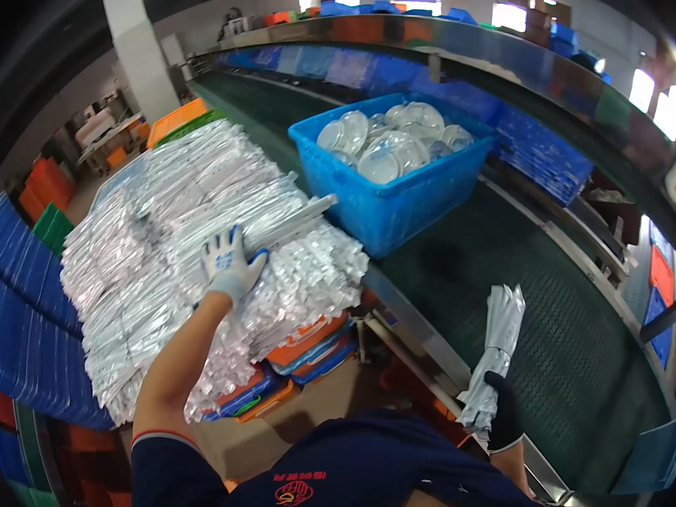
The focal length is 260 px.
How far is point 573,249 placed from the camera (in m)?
0.636

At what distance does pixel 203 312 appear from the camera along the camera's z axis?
0.368 metres

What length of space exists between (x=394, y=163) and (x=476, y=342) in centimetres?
45.9

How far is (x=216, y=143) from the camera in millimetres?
626

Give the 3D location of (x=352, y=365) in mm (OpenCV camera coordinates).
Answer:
(77, 613, 1327)

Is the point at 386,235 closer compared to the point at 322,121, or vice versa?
the point at 386,235

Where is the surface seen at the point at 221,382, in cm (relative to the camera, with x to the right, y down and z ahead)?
(-26.6, 28.9, 49.3)

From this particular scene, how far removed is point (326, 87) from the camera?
186.2 cm

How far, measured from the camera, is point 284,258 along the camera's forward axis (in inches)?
20.36

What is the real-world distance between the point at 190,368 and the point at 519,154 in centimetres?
109.7

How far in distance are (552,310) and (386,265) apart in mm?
536

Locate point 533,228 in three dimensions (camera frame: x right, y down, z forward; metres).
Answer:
(0.717, -0.104, 0.751)

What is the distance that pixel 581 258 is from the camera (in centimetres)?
60.3

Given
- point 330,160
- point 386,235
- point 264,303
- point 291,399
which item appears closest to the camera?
point 264,303

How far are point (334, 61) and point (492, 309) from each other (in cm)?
159.3

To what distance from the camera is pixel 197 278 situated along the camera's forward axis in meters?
0.475

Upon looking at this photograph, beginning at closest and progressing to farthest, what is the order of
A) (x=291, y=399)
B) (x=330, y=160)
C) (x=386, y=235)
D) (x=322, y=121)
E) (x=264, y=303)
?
(x=264, y=303) < (x=330, y=160) < (x=386, y=235) < (x=322, y=121) < (x=291, y=399)

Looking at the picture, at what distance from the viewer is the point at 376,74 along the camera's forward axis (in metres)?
1.155

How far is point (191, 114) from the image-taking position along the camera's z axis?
1.124 meters

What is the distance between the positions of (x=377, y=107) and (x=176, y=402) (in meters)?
0.910

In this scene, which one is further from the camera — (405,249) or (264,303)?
(405,249)

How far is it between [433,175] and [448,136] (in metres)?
0.219

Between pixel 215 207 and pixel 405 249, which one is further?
pixel 405 249
